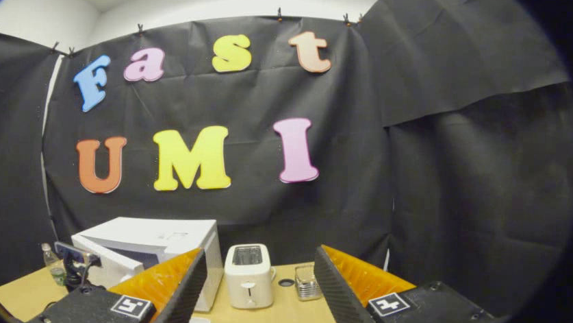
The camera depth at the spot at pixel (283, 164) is 90.7 centimeters.
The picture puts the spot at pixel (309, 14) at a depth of 103.3 centimeters.
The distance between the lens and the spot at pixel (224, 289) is 60.3 centimeters.
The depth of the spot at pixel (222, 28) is 93.4 centimeters.
